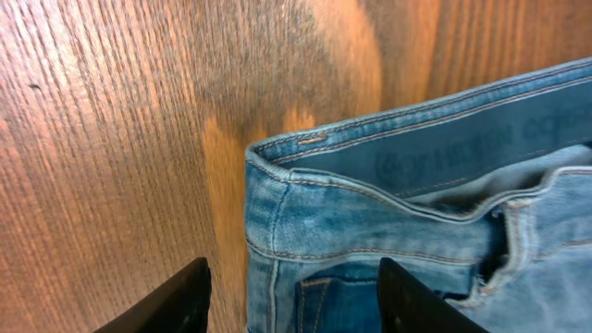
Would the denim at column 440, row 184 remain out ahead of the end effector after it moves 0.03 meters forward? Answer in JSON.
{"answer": true}
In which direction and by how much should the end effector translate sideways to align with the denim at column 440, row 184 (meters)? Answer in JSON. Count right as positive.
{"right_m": 0.066}
